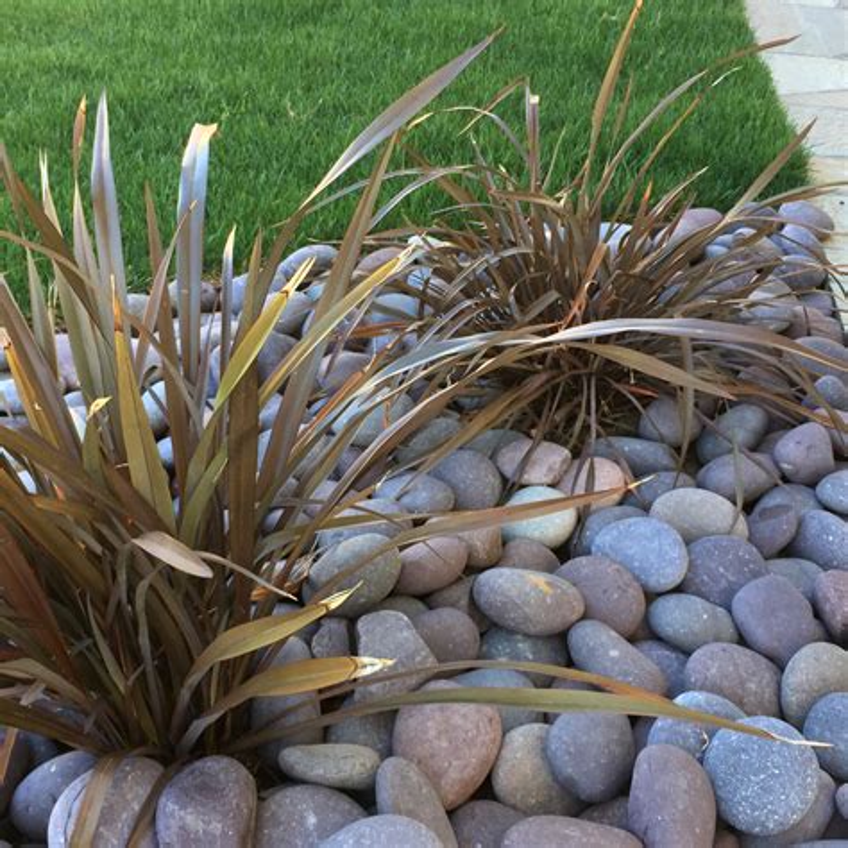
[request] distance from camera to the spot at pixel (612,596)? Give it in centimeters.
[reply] 154.2 cm
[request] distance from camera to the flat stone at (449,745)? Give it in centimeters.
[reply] 137.5 cm
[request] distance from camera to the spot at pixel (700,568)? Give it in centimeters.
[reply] 159.5 cm
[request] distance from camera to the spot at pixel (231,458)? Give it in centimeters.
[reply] 131.1 cm
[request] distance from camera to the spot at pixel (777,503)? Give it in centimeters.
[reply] 170.8 cm
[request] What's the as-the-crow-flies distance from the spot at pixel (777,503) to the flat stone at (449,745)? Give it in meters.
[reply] 0.497 m
